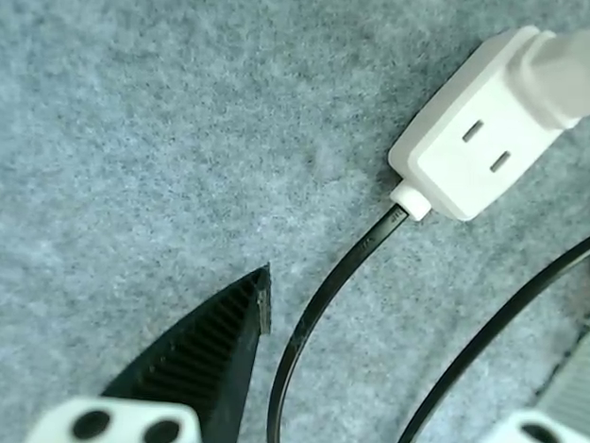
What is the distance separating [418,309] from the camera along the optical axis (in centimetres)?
14.3

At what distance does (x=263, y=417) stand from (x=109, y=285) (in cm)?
6.6

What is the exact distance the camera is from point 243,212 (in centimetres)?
12.8

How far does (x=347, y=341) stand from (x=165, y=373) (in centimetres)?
7.2

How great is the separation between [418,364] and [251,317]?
0.234ft

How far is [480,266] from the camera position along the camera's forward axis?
0.143 meters

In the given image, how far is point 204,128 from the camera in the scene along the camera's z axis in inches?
4.79

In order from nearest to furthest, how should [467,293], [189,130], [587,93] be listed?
[587,93] → [189,130] → [467,293]

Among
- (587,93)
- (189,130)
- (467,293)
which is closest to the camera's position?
(587,93)

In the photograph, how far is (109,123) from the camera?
0.118m

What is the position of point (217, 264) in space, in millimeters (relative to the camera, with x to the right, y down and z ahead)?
(-24, 13, 130)

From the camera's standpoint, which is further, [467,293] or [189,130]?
[467,293]

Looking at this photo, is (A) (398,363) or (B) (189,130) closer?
(B) (189,130)

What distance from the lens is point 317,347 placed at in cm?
14.1

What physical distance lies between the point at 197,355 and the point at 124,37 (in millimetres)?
85

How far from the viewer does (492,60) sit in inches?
4.23

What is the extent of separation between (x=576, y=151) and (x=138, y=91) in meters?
0.138

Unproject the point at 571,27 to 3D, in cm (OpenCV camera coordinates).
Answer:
(8.6, -6.0, 13.1)

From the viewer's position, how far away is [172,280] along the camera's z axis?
0.425 ft

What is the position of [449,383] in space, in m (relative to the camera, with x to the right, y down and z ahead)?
(0.051, 0.054, 0.141)

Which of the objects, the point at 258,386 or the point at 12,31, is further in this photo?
the point at 258,386

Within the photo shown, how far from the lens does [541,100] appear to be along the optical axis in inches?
4.17

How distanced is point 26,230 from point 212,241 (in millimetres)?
52
